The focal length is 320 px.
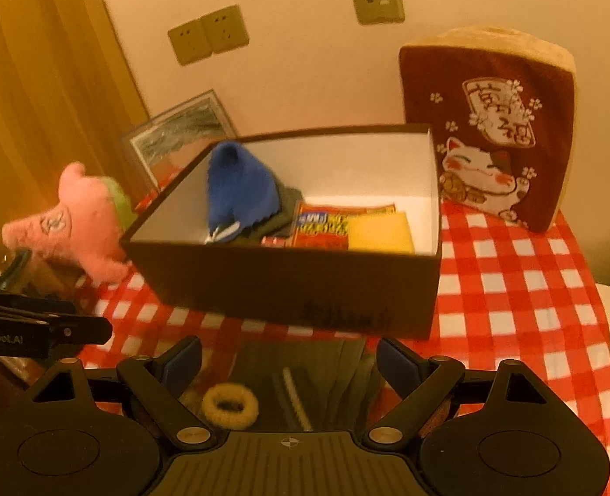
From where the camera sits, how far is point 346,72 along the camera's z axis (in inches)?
21.70

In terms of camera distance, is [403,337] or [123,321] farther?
[123,321]

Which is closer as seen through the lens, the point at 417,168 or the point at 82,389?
the point at 82,389

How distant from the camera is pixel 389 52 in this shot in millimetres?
507

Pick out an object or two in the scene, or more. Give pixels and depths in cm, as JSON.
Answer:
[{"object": "pale wall", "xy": [302, 73], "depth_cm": 57.1}, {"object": "switch plate", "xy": [376, 0], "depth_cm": 43.9}, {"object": "checked cloth", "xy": [509, 292], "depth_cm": 31.1}]

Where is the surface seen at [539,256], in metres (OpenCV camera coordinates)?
(0.292, 0.008, 0.331)

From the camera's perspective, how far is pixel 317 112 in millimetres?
622

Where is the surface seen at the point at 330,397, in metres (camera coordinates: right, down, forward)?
(0.024, 0.133, 0.272)

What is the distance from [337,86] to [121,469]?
64.6 cm

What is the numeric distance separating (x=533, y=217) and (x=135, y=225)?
19.88 inches

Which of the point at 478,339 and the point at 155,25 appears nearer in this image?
the point at 478,339

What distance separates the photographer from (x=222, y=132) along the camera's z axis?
0.629 meters

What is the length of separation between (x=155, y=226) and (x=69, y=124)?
336 mm

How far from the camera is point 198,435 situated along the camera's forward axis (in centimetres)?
5.4

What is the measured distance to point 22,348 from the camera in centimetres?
11.8

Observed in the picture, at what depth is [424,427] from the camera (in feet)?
0.198

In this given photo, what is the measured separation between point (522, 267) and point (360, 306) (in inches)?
8.56

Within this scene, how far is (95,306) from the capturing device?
44.3 cm
